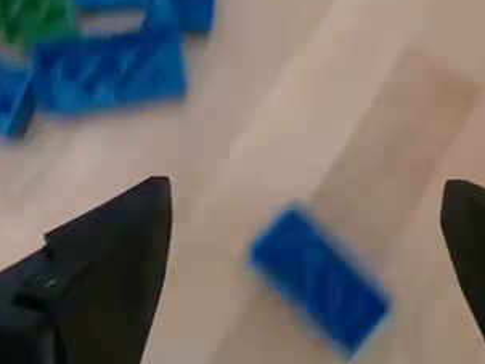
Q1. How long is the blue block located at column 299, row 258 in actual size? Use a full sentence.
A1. The longest visible dimension of the blue block located at column 299, row 258 is 6.4 centimeters.

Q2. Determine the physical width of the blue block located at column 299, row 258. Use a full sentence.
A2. The real width of the blue block located at column 299, row 258 is roughly 2.9 centimeters.

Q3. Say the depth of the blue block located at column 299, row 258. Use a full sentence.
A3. The estimated depth of the blue block located at column 299, row 258 from the camera is 23.2 centimeters.

